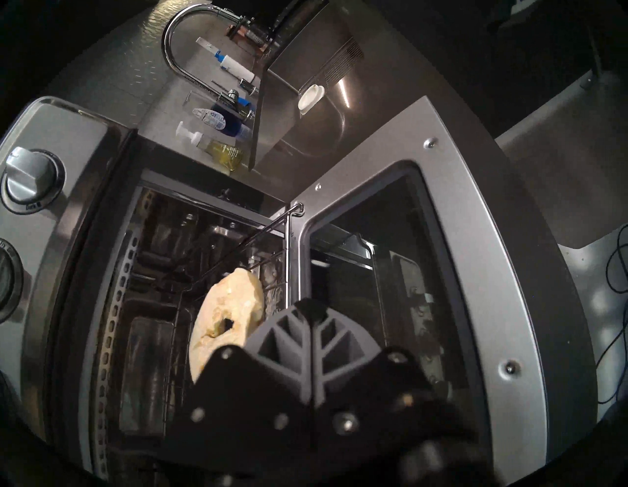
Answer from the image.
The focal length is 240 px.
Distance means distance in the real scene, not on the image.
> How far is the spot at (302, 8) to the spot at (364, 181)?
1318 mm
> Looking at this photo, what's the depth of the spot at (363, 68)?
401 mm
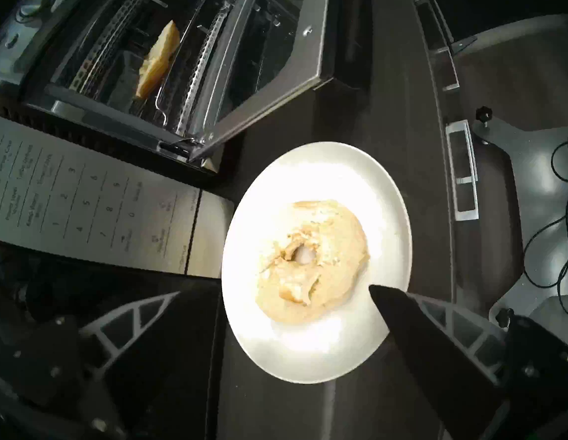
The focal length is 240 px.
> How far is the spot at (183, 275) to the spot at (352, 206)?
161 mm
> Looking at this photo, what's the depth of the spot at (364, 356)?
128 mm
